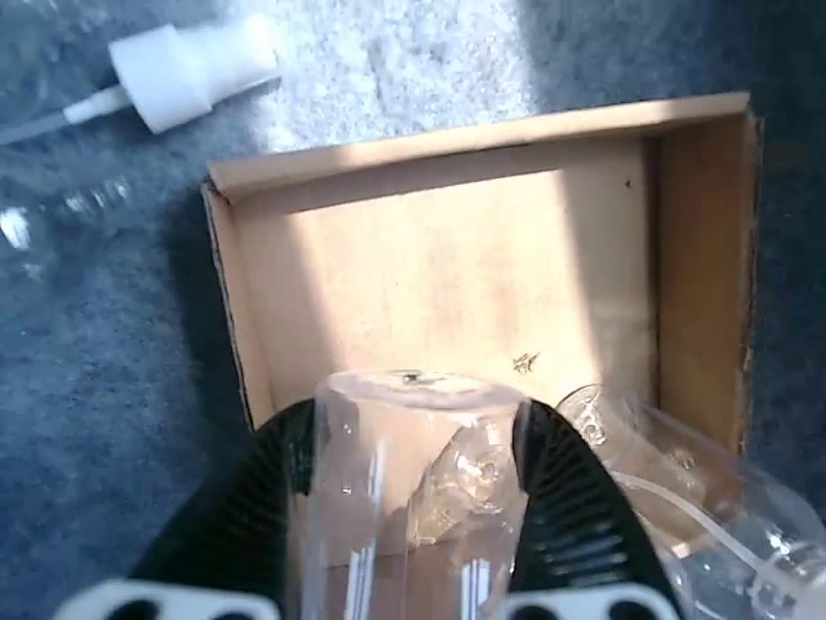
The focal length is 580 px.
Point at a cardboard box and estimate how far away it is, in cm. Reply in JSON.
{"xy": [478, 129], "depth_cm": 14.6}
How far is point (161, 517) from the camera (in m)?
0.189
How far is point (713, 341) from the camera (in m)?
0.193
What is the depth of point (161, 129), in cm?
15.4
